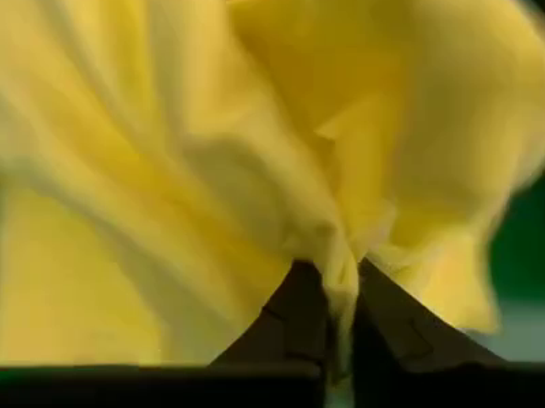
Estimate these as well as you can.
**pixel column 512, row 337 further than 1000 millimetres from cam
A) Yes
B) No**
B

**Quick one: depth of pixel column 311, row 350?
A) 241 millimetres
B) 121 millimetres
C) 30 millimetres
D) 61 millimetres**
D

**Where along the depth axis is pixel column 519, row 342, counting from the camera?
A) 966 millimetres
B) 2058 millimetres
C) 453 millimetres**
C

**Distance, pixel column 250, row 335 to pixel column 311, row 350?**
10 millimetres

**How much farther from the viewer is pixel column 530, row 276 than pixel column 250, row 335?
A) 243 millimetres
B) 142 millimetres
C) 418 millimetres
D) 719 millimetres**
C

**Please tell me whether pixel column 386, row 325 or pixel column 504, row 226 is farther from the camera.
A) pixel column 386, row 325
B) pixel column 504, row 226**
B

**Now find how far pixel column 519, row 342 is from pixel column 530, row 276.
A) 44 millimetres
B) 77 millimetres
C) 134 millimetres
D) 232 millimetres**
B

